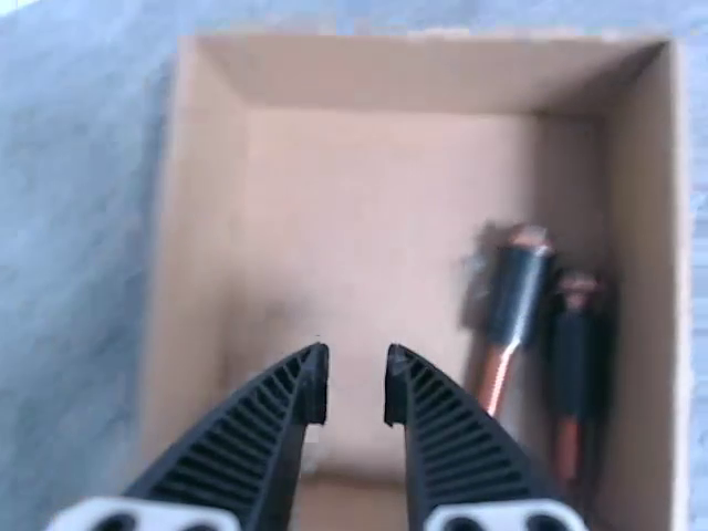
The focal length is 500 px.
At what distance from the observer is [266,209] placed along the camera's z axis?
0.203 meters

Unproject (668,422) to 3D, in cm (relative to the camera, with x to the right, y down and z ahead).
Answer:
(8.0, 4.1, 13.3)

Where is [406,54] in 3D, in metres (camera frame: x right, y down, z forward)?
(0.013, -0.069, 0.163)

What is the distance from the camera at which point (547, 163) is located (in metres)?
0.191

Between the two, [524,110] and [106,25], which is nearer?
[524,110]

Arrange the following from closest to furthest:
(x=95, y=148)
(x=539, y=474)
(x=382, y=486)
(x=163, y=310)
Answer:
1. (x=539, y=474)
2. (x=163, y=310)
3. (x=382, y=486)
4. (x=95, y=148)

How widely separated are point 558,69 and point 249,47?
0.102 metres

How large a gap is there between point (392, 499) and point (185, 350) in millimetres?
89

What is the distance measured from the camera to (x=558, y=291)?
0.174 m

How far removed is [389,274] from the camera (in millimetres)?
194

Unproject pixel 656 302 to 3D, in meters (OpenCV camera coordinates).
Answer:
(0.082, 0.010, 0.142)

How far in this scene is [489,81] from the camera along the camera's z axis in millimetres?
175

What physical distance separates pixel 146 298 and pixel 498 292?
14.1cm

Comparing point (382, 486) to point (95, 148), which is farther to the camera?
point (95, 148)

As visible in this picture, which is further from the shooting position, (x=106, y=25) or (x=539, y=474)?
(x=106, y=25)

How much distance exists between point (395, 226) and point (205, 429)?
120 millimetres

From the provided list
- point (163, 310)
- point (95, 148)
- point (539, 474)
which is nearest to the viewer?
point (539, 474)

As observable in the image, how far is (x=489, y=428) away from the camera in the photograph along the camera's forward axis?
9.5 cm

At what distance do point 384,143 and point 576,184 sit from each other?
7.5cm

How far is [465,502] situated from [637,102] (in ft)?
0.460

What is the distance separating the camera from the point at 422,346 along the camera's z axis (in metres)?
0.189

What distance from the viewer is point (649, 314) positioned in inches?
5.70

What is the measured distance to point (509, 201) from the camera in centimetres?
19.1
